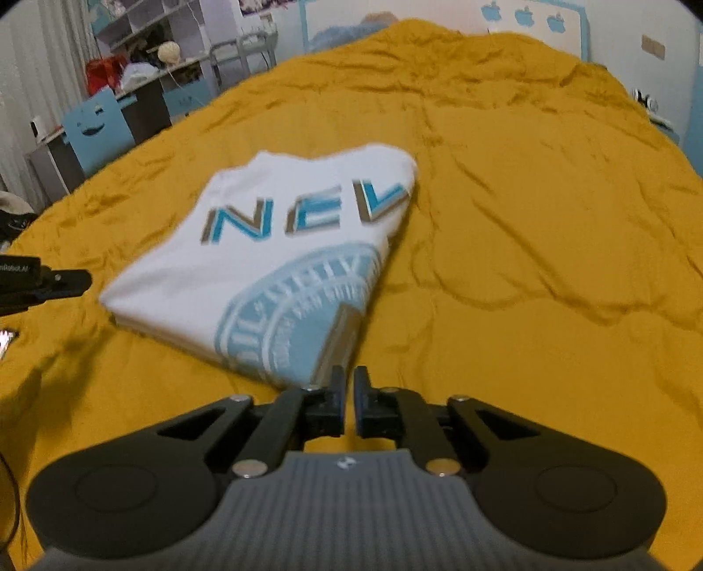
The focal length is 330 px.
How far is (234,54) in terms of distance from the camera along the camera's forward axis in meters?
1.297

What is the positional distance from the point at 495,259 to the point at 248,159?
1.335ft

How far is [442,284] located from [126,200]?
0.526 m

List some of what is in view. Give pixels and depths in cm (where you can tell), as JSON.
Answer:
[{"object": "yellow bedspread", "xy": [527, 220], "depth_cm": 27.4}, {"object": "face cut-out", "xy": [97, 128], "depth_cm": 124.1}, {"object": "white T-shirt", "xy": [273, 246]}, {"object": "cluttered desk", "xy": [145, 79], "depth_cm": 142.1}]

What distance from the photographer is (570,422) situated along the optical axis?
14.7cm

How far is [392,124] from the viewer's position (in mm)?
516

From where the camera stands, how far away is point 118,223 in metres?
0.402

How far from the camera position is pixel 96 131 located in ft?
4.080

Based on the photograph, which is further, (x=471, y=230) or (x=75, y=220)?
(x=75, y=220)

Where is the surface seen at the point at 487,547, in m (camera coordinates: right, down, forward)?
(0.022, 0.039, 0.037)

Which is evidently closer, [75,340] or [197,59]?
[75,340]

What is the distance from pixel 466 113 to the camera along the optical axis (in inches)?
20.31

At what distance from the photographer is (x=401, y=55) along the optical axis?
36.97 inches

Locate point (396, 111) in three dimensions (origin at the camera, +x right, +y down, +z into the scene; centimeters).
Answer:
(10.0, -37.4, 58.0)

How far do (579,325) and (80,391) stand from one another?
378mm

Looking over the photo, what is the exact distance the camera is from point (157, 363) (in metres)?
0.213

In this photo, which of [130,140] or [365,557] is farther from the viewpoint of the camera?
[130,140]

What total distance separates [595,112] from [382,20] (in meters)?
1.173
